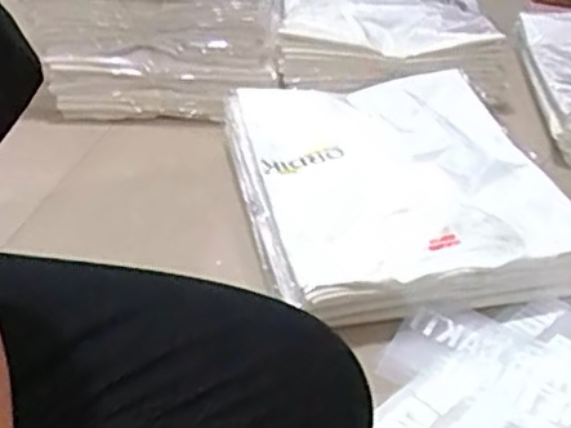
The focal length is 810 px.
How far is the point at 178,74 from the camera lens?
0.978 m

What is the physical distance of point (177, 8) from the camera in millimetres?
950

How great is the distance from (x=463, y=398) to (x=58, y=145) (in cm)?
64.7

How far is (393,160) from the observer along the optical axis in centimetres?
80.3

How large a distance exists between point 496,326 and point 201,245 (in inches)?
17.09

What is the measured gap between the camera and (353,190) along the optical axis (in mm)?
769

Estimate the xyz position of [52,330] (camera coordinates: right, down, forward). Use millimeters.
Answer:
(-131, 65, 450)

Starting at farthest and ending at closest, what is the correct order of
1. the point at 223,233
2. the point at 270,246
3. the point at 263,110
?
the point at 223,233
the point at 263,110
the point at 270,246

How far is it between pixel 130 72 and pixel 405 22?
1.140 feet

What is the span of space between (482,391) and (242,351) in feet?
0.835

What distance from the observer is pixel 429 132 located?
86.2 cm

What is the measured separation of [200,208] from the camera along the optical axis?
3.305 ft

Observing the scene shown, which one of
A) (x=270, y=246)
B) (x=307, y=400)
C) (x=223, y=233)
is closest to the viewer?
(x=307, y=400)

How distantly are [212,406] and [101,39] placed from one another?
659 mm

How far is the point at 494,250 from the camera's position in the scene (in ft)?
2.298

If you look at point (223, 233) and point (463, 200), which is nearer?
point (463, 200)

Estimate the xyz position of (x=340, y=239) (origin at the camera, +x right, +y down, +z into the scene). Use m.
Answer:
(0.048, 0.022, 0.703)

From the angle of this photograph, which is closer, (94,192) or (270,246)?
(270,246)

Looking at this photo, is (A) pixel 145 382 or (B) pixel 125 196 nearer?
(A) pixel 145 382

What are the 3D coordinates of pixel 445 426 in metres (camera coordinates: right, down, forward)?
(0.120, 0.159, 0.610)

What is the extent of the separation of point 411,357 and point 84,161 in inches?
22.13

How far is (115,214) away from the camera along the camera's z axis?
3.440ft

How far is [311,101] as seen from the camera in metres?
0.910
